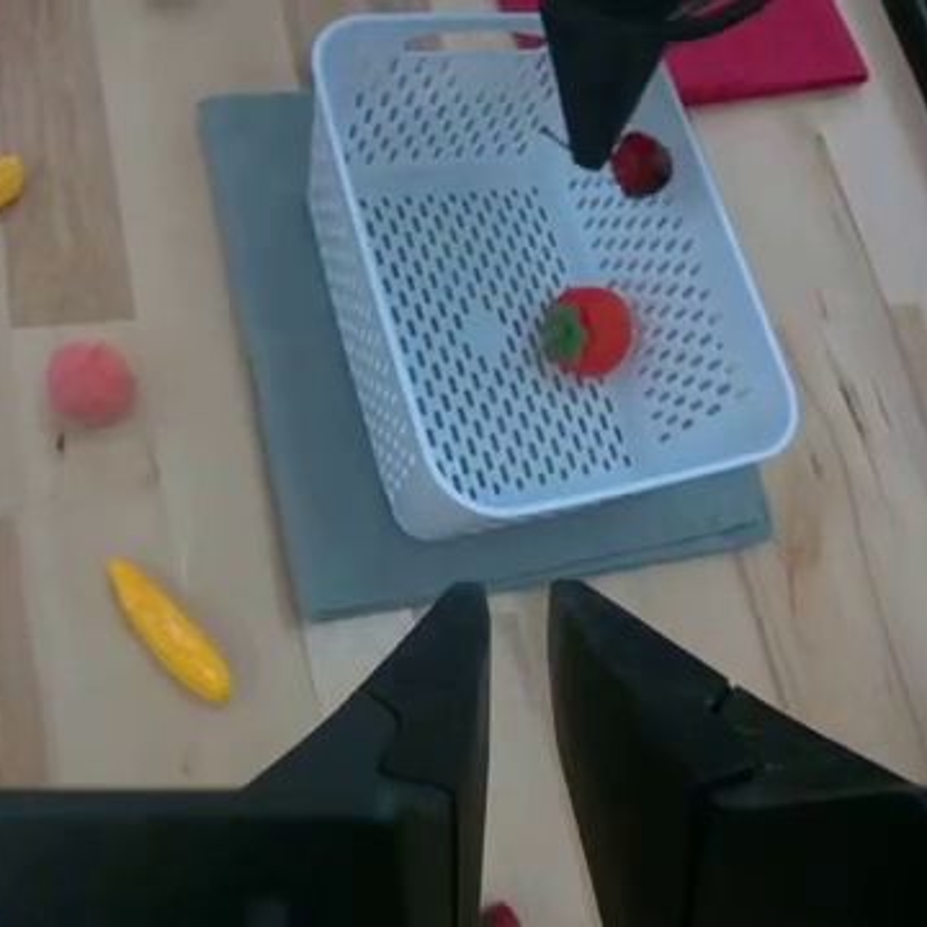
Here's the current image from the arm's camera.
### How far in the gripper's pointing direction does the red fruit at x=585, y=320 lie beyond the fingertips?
10.2 inches more.

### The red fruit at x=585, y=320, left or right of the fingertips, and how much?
Roughly 2.0 inches right.

